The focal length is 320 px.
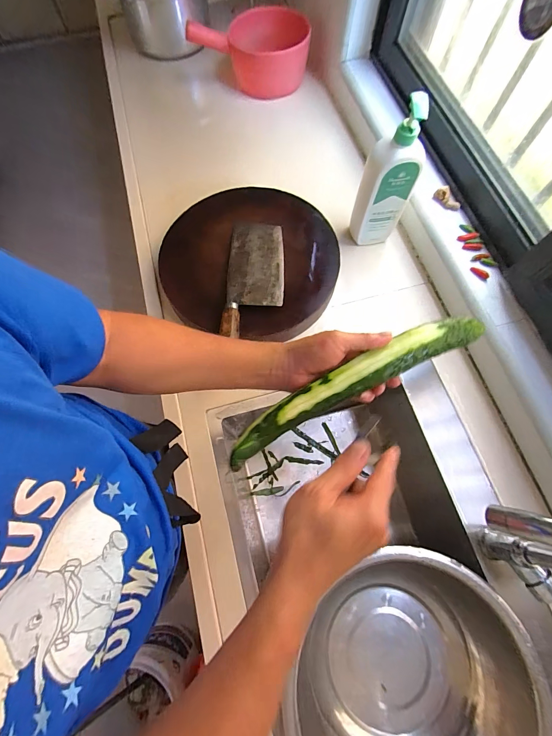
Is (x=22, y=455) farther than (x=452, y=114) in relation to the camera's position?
No

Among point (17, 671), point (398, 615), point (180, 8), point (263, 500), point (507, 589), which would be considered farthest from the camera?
point (180, 8)

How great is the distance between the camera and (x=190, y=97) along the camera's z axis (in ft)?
3.316

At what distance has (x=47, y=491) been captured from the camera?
213 millimetres

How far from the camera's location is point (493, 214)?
2.109 feet

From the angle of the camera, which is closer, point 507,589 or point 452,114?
point 507,589

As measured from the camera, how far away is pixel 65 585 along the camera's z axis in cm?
24.1

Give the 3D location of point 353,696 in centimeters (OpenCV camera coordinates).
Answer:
(12.9, 55.2, 54.3)

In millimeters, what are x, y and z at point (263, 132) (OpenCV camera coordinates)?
(-44, -754, 1024)

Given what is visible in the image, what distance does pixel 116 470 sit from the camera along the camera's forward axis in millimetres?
300

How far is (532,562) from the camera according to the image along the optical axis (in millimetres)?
442

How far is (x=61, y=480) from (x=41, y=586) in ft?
0.250

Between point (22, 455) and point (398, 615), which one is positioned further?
point (398, 615)

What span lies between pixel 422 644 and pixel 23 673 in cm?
63.0

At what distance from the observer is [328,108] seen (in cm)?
90.4

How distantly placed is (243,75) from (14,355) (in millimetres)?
1039

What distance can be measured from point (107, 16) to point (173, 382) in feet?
3.859

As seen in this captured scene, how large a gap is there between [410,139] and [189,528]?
731mm

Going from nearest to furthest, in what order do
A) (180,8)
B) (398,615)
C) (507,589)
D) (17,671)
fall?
(17,671) → (507,589) → (398,615) → (180,8)

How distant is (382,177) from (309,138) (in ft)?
1.905

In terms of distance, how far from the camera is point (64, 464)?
0.229m

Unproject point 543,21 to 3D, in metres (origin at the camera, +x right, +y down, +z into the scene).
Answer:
(0.375, -0.487, 0.463)

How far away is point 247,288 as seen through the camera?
605 millimetres
